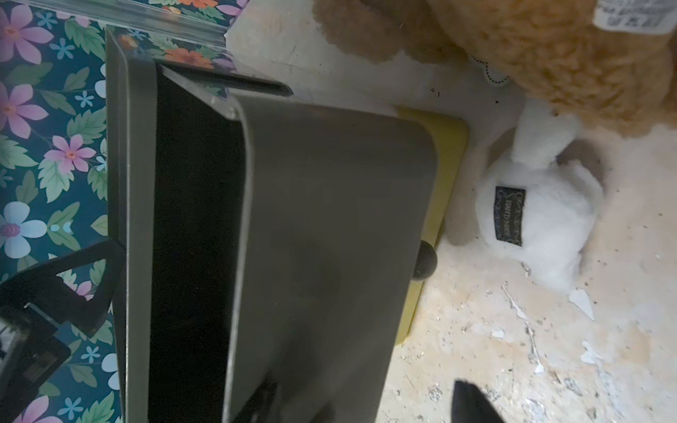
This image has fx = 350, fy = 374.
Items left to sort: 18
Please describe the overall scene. A grey, open-sided container stands on a pale, worn surface, with a flat yellow item partly visible behind it. A white plush item with a dark label and a larger brown plush item lie to the right. Dark blue material with a colourful floral pattern lies along the left side, and dark gripper parts are visible at the edges.
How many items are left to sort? 18 items
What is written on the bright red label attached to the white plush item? The label is black, not red.
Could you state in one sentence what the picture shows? The picture shows a grey container on a pale, worn surface, with brown and white plush items on one side and floral-patterned material on the other.
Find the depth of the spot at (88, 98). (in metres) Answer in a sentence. Looking through the camera, the spot at (88, 98) is about 0.691 metres away.
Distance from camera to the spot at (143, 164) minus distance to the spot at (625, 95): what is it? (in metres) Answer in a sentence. From the camera, the spot at (143, 164) is more distant than the spot at (625, 95) by 0.037 metres.
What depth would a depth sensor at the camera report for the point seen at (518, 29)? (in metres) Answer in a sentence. The distance between the lens and the point seen at (518, 29) is 0.109 metres.
